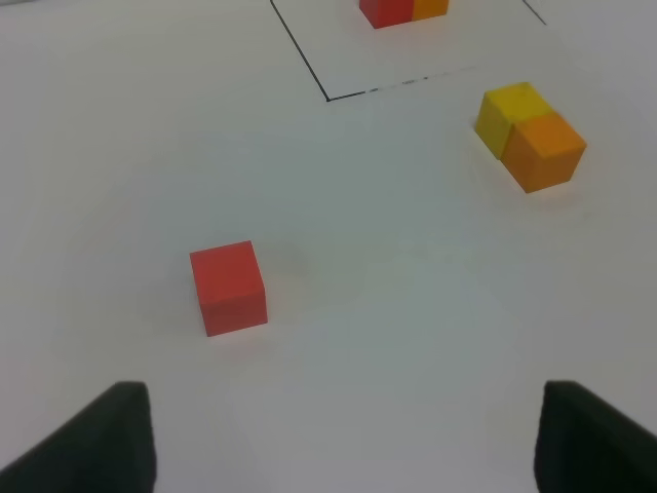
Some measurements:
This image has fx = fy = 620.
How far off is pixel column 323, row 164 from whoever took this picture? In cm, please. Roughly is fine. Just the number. 50
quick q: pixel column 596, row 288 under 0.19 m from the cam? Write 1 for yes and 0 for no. 0
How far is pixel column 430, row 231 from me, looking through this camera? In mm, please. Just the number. 462
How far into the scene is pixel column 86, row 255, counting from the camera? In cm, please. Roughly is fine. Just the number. 44
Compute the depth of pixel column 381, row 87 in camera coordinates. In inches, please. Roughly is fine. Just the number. 22
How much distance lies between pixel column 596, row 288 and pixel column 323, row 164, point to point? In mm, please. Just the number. 222
